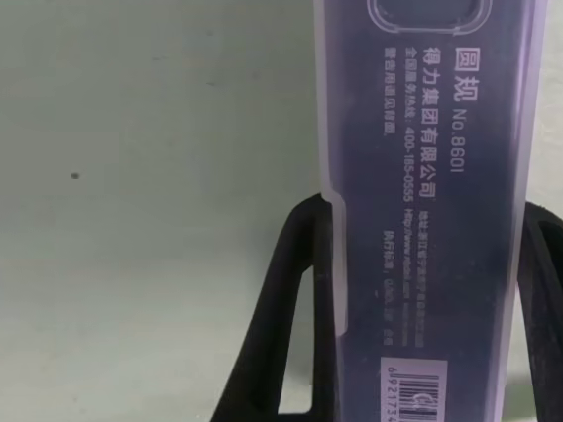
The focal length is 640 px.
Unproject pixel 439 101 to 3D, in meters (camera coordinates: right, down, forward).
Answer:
(0.031, -0.021, 0.123)

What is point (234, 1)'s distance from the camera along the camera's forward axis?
14.0cm

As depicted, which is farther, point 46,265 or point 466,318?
point 46,265

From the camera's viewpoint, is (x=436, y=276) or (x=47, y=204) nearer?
(x=436, y=276)

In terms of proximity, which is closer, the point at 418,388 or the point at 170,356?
the point at 418,388

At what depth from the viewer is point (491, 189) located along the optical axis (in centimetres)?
12.7

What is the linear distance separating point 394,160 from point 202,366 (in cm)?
8.1

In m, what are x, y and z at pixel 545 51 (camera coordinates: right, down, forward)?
(0.059, -0.036, 0.138)

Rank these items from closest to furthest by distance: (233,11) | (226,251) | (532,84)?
(532,84) → (233,11) → (226,251)

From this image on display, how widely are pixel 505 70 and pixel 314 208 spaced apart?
4.8cm

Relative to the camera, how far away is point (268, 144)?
150 mm

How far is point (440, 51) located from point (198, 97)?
0.056 m

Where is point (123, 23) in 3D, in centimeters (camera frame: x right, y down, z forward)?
(-3.3, -4.0, 14.4)

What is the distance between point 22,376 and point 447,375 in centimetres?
11.3

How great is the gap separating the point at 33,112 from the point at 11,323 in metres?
0.057

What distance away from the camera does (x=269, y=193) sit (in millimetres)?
155

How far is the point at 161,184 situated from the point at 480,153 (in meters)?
0.075

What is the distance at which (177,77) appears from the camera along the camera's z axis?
0.147 m

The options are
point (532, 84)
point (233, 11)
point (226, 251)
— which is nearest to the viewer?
point (532, 84)

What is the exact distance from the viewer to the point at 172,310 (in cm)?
16.8

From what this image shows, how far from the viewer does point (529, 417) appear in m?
0.171

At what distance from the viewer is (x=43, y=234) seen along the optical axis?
163 millimetres

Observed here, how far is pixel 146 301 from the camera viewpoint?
0.168 m
